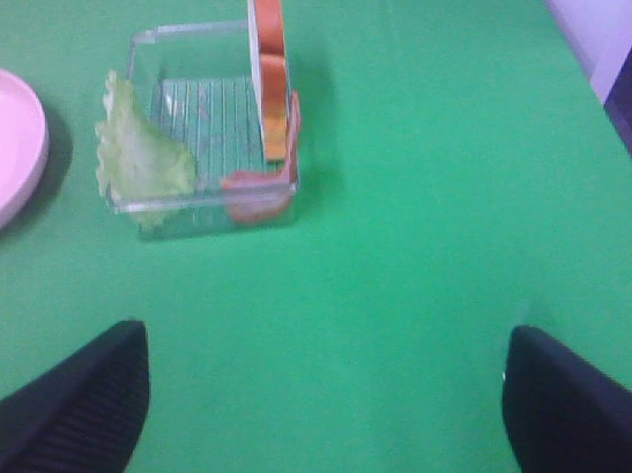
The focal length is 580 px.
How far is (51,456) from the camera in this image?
0.266ft

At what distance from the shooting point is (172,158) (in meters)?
0.46

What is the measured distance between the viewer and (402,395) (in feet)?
1.19

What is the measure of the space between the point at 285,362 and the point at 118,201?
0.512 feet

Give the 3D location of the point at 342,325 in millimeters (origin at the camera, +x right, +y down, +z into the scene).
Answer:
(18, 60, 391)

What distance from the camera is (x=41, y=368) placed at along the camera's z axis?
38.2 cm

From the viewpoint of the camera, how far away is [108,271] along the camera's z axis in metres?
0.42

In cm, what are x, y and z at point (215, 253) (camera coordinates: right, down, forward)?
(-7.3, 1.2, 42.5)

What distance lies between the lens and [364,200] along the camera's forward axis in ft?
1.47

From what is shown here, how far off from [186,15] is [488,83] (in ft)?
1.00

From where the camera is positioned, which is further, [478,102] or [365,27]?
[365,27]

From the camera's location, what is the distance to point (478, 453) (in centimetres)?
34.4

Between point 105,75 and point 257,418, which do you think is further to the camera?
point 105,75

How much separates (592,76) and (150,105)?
0.42 meters

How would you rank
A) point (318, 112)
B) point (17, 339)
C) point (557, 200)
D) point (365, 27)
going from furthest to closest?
point (365, 27) > point (318, 112) > point (557, 200) > point (17, 339)

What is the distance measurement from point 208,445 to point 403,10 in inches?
17.53

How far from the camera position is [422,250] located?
420 mm

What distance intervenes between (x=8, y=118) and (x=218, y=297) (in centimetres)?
24.2

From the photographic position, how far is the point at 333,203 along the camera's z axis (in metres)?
0.45

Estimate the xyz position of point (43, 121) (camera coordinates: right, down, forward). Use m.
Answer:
(-0.215, -0.091, 0.463)

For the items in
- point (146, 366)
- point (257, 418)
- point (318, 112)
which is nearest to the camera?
point (146, 366)

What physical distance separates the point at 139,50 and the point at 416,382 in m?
0.37

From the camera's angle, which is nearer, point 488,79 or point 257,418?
point 257,418
